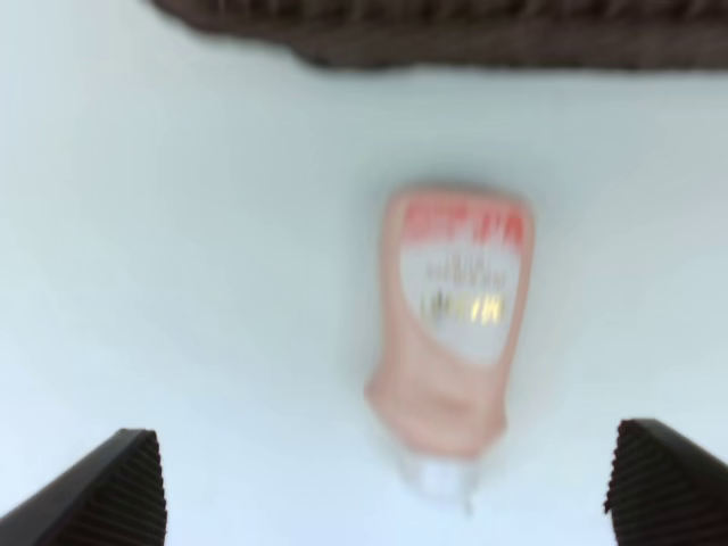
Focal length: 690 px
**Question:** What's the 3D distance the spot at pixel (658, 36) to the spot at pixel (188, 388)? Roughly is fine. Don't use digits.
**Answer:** One hundred ninety-three millimetres

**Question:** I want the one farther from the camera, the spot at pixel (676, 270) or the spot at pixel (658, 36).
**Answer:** The spot at pixel (676, 270)

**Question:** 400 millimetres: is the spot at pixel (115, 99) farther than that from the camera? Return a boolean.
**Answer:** False

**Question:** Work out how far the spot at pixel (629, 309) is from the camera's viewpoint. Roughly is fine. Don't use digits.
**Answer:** Two hundred sixty-six millimetres

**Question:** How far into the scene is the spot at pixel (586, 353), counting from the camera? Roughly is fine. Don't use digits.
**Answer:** Two hundred sixty-five millimetres

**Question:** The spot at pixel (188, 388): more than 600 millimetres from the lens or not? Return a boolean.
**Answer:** False

